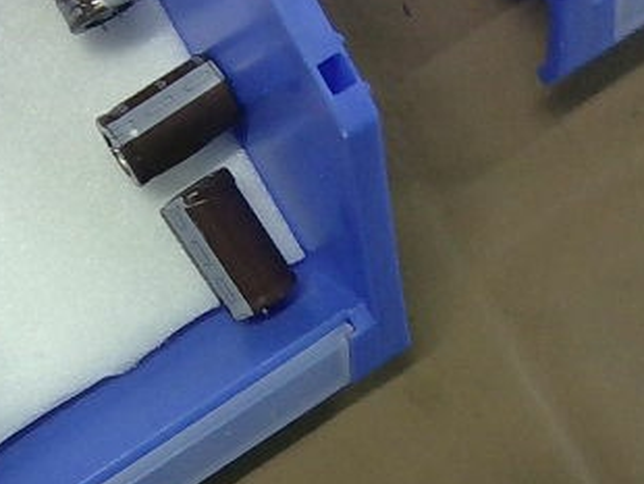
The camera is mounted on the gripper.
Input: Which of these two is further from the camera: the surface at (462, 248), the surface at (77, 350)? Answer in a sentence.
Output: That's the surface at (462, 248).
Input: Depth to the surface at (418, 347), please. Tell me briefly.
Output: Somewhere near 432 mm.
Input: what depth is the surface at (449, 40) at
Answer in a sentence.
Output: It's about 431 mm away.
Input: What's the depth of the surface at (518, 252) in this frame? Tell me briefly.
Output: About 443 mm from the camera.
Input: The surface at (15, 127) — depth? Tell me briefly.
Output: Close to 356 mm.
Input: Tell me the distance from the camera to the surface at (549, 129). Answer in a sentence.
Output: That's 445 mm.
